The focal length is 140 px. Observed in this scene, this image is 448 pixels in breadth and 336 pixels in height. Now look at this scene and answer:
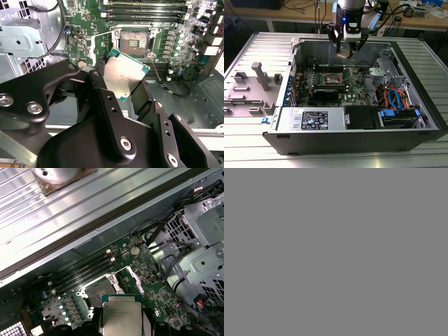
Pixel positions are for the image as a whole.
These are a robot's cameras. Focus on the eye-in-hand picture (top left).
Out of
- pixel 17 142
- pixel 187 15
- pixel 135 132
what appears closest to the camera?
pixel 17 142

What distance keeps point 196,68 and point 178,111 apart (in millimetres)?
119

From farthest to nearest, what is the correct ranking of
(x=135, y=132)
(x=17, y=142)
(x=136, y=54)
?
(x=136, y=54) → (x=135, y=132) → (x=17, y=142)

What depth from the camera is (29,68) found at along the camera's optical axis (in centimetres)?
27.0

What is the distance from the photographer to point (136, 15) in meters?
0.256

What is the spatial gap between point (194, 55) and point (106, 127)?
30.7 centimetres

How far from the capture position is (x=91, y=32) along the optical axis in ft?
0.919

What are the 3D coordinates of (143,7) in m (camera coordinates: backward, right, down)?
(-0.249, 0.058, -0.136)

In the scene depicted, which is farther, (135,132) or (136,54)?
(136,54)

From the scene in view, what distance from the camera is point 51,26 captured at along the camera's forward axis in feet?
0.944

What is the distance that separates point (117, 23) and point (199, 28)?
15.6cm

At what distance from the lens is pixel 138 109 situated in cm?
13.8

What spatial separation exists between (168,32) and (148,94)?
18.8 centimetres

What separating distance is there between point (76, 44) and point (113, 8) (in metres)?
0.105

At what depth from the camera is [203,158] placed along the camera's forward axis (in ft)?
0.272

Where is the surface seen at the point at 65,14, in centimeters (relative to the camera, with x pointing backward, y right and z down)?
(-26.1, -8.8, -13.1)

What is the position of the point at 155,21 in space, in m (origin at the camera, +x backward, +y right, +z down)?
(-0.262, 0.085, -0.116)

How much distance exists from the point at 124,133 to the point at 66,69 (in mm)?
62

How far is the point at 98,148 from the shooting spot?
63 mm

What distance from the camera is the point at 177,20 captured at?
257 mm

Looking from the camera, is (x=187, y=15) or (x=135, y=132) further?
(x=187, y=15)

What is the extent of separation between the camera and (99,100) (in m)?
0.085

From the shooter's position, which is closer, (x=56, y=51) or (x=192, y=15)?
(x=192, y=15)
